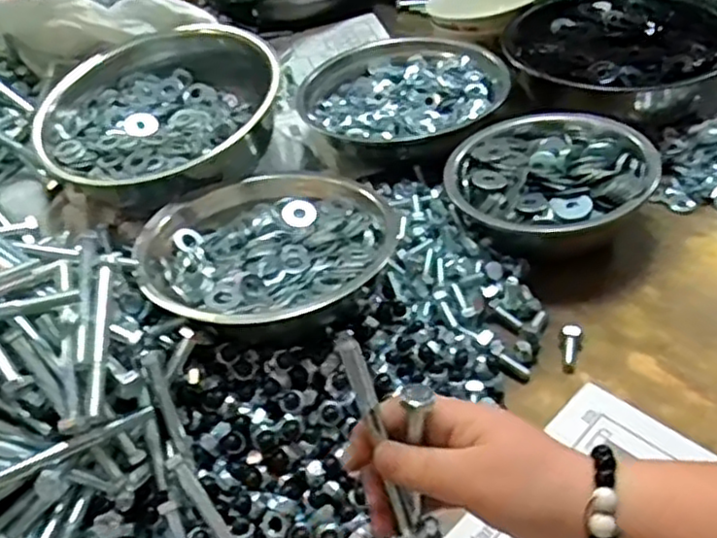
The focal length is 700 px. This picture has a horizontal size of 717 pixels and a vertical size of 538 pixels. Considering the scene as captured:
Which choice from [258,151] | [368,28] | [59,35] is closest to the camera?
[258,151]

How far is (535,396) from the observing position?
1.675 ft

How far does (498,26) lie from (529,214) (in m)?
0.345

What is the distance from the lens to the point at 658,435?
451 mm

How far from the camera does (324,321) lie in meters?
0.503

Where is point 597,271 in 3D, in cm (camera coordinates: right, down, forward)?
(20.2, 0.2, 59.4)

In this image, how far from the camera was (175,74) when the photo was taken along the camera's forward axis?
0.706 meters

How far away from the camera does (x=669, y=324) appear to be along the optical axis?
0.551 metres

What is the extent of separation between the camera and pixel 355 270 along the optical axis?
0.478 meters

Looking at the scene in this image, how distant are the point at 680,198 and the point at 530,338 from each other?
236 mm

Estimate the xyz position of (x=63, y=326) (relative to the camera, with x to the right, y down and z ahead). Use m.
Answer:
(-0.177, 0.035, 0.422)

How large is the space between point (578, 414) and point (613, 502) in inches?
7.08

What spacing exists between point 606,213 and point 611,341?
0.102 metres

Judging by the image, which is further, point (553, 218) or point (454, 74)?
point (454, 74)

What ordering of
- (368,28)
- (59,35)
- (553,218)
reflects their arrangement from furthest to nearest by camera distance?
(368,28), (59,35), (553,218)

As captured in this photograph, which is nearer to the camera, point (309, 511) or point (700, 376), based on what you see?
point (309, 511)

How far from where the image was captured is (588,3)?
0.818 metres

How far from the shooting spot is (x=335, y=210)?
55.5 centimetres

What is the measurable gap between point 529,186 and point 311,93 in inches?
11.07

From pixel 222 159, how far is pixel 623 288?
0.357 m

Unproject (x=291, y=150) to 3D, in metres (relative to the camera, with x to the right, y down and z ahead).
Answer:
(-0.069, -0.123, 0.730)

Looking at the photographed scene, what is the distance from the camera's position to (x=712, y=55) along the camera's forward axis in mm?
702
